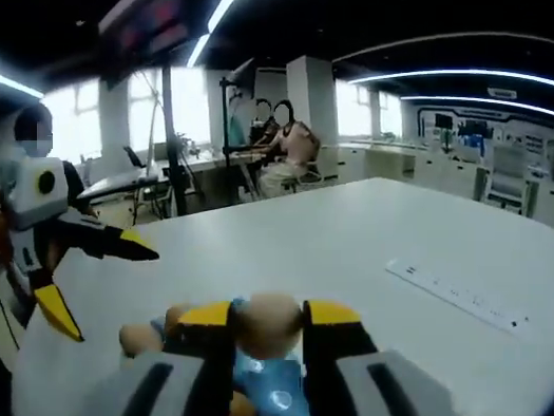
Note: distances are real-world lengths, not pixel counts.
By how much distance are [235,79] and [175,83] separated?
2791mm

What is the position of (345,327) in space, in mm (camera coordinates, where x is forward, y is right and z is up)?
(76, 27, -48)

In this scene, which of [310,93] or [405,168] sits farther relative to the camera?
[310,93]

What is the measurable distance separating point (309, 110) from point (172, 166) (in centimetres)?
360.9

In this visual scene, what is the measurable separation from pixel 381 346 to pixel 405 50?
4668 mm

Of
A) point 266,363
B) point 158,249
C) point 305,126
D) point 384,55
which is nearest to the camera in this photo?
point 266,363

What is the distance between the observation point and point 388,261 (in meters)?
0.329

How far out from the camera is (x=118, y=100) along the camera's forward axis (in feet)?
10.115

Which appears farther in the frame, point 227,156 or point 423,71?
point 423,71

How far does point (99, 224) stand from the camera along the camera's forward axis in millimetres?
189

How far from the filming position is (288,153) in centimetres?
221.6

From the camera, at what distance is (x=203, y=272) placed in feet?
1.065

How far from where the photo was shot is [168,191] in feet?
6.177

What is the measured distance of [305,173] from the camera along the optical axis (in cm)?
221.6

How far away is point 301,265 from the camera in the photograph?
0.340 m

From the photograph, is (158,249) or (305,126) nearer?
(158,249)

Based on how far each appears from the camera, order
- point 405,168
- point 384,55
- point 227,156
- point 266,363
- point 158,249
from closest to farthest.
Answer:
point 266,363
point 158,249
point 227,156
point 405,168
point 384,55

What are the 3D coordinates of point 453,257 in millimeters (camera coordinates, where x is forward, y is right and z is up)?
(304, 322, -93)

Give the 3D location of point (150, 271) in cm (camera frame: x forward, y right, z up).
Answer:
(31.6, -20.9, -10.9)

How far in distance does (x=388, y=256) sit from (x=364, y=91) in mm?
6095

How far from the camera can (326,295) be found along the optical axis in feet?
0.885

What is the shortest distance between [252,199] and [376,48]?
3.450 meters

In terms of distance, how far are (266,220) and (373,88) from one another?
6.176m
